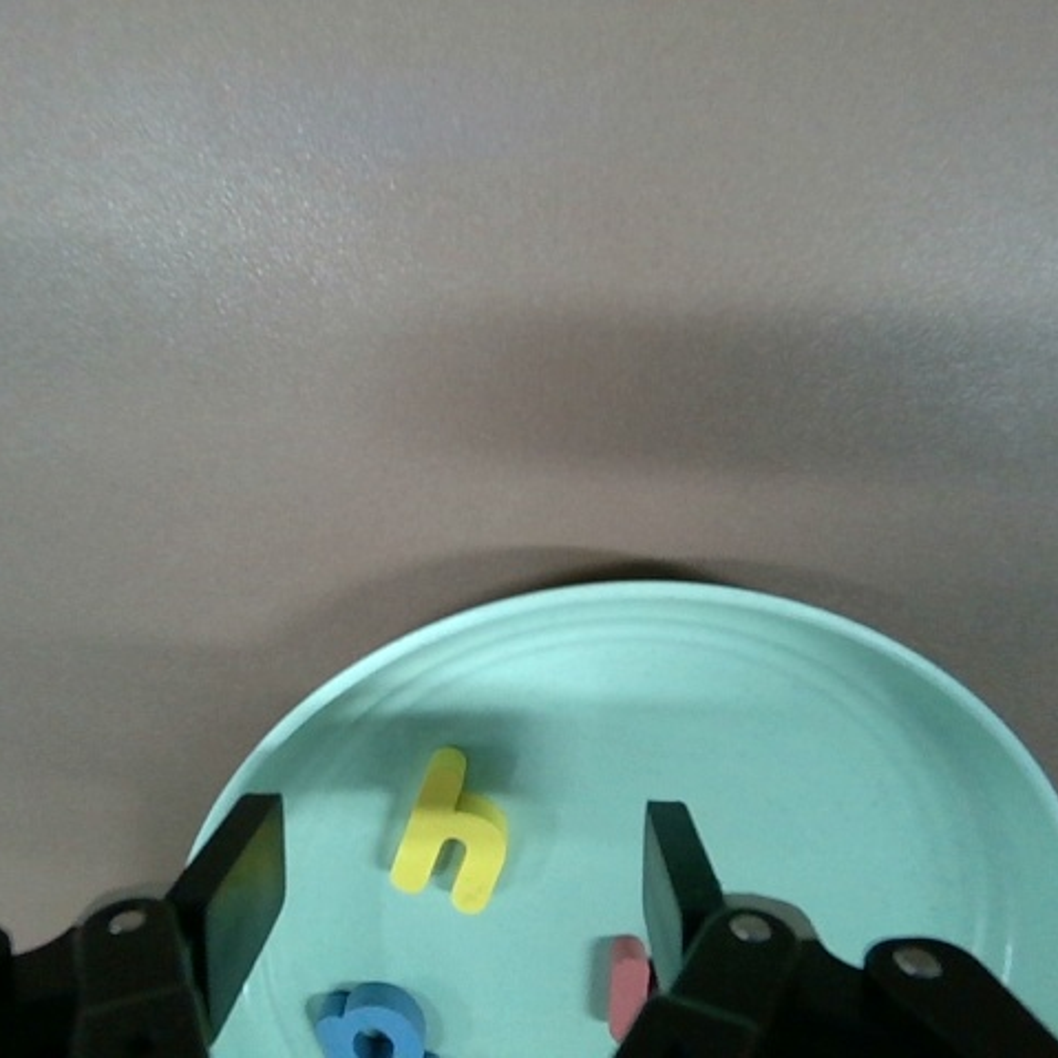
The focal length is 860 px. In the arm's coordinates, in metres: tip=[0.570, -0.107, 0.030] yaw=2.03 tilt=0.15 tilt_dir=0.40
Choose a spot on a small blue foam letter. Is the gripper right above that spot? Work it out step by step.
Small blue foam letter: at (374, 1019)
Spot straight below the gripper: (471, 785)
Offset right in the image: about -0.026 m
Offset up in the image: about -0.061 m
Image right, in the arm's axes = (cos(yaw), sin(yaw)) = (cos(2.03), sin(2.03)) = (-0.443, 0.896)
Image up, in the arm's axes = (-sin(yaw), cos(yaw)) = (-0.896, -0.443)
Move = offset right * image right + offset up * image up = -0.026 * (-0.443, 0.896) + (-0.061) * (-0.896, -0.443) = (0.066, 0.004) m
Target = tip + move = (0.570, -0.107) + (0.066, 0.004) = (0.636, -0.103) m
Distance to move = sqrt(0.066^2 + 0.004^2) = 0.066 m
Lined up (within 0.02 m)? 0.066 >= 0.02, so no
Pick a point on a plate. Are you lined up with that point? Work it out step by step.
Plate: at (855, 791)
Spot straight below the gripper: (471, 785)
Offset right in the image: about 0.087 m
Offset up in the image: about -0.004 m
Image right, in the arm's axes = (cos(yaw), sin(yaw)) = (cos(2.03), sin(2.03)) = (-0.443, 0.896)
Image up, in the arm's axes = (-sin(yaw), cos(yaw)) = (-0.896, -0.443)
Move = offset right * image right + offset up * image up = 0.087 * (-0.443, 0.896) + (-0.004) * (-0.896, -0.443) = (-0.035, 0.080) m
Target = tip + move = (0.570, -0.107) + (-0.035, 0.080) = (0.535, -0.027) m
Distance to move = sqrt((-0.035)^2 + 0.080^2) = 0.087 m
Lined up (within 0.02 m)? 0.087 >= 0.02, so no
